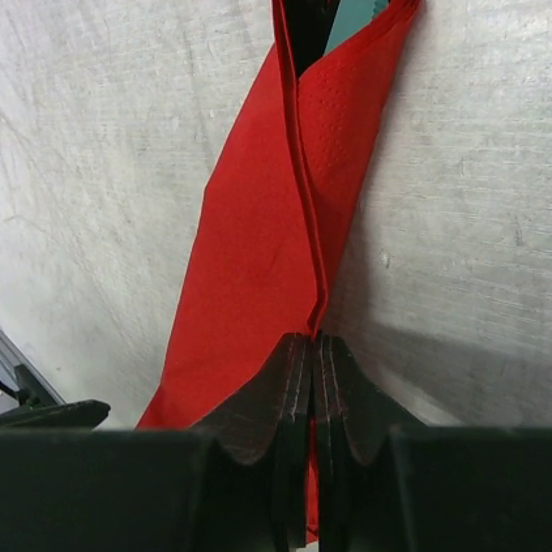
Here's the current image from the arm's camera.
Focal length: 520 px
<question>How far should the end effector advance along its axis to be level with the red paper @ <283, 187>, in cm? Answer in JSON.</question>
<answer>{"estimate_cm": 2.8}</answer>
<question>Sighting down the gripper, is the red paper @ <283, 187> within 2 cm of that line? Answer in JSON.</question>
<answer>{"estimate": false}</answer>
